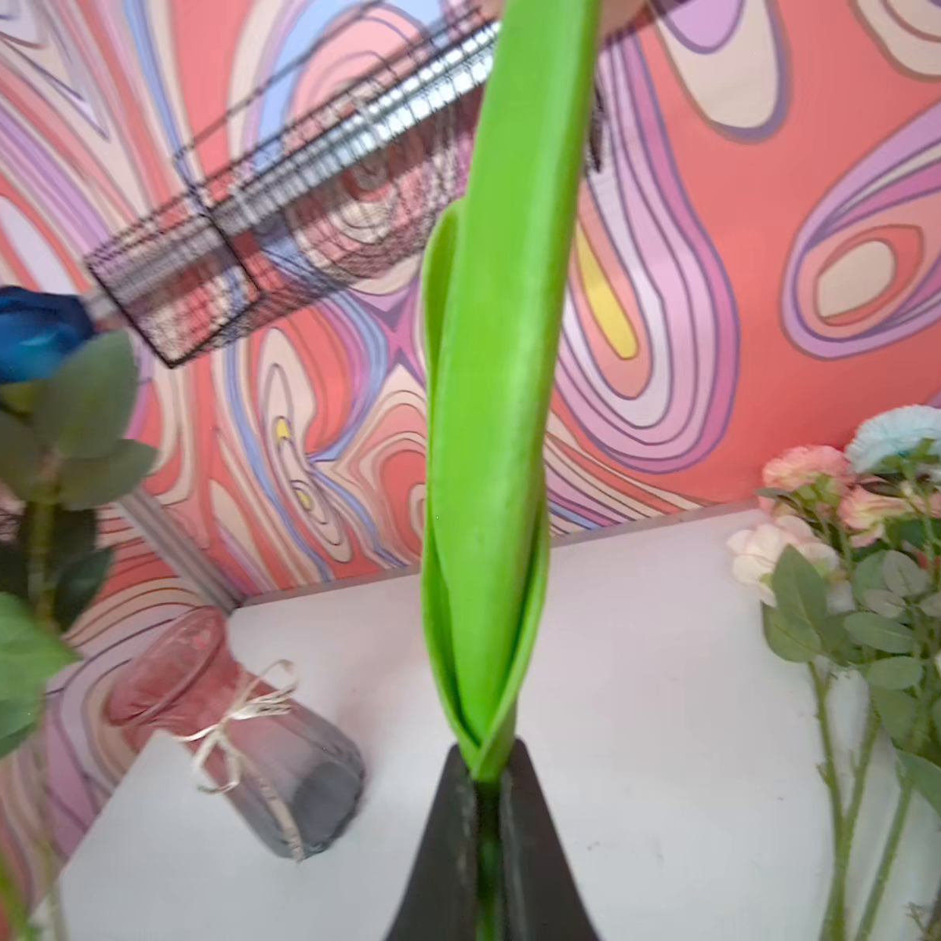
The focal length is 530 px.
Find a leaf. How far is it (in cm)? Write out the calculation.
Position in the image: (84, 403)
Endpoints: (70, 457), (104, 333)
Size in pixels = √((104 − 70)² + (457 − 333)²) = 129 px
True size ≈ 5.2 cm
Distance = focal length × true size ÷ size in pixels = 530 × 5.2 ÷ 129 = 21.4 cm
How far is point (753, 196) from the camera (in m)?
0.435
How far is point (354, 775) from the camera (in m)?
0.485
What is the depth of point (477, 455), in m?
0.073
